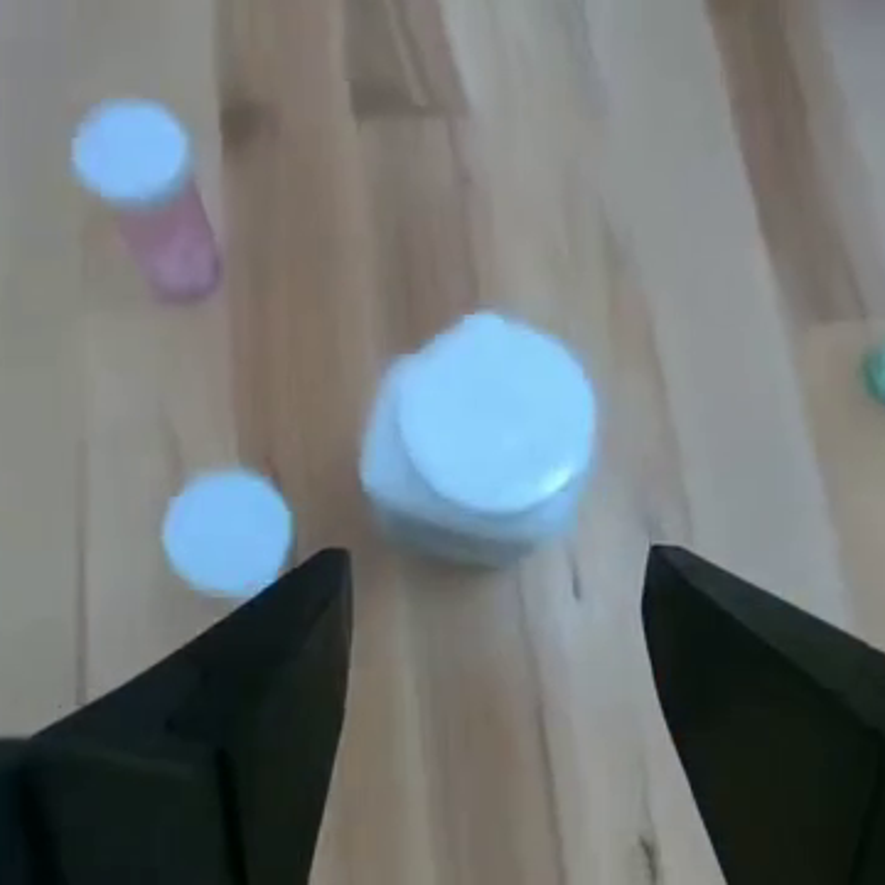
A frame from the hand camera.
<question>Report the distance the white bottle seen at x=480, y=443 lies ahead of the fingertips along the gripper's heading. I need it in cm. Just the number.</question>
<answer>4.8</answer>
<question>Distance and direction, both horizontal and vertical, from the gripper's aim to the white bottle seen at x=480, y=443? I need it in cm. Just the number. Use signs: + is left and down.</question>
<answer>[+0.0, -0.3]</answer>
